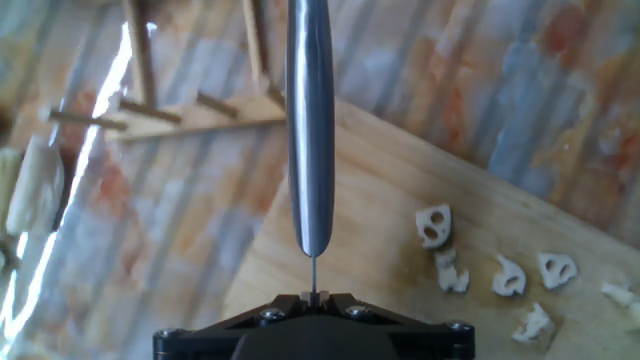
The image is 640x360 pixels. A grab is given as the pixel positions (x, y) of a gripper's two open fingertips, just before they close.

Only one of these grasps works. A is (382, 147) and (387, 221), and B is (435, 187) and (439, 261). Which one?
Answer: B

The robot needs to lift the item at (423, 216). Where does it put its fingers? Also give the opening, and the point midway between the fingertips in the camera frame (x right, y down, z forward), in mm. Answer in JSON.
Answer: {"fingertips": [[410, 253], [457, 196]], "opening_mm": 55, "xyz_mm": [84, 37, 341]}

